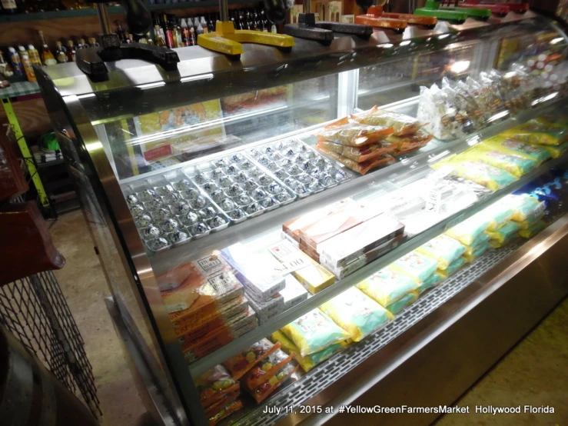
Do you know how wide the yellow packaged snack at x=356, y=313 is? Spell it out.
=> four inches
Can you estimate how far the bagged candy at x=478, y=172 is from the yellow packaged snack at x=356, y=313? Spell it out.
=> twenty-two inches
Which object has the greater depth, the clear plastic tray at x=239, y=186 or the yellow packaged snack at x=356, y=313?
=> the yellow packaged snack
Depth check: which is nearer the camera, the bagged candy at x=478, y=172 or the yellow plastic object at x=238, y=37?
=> the yellow plastic object
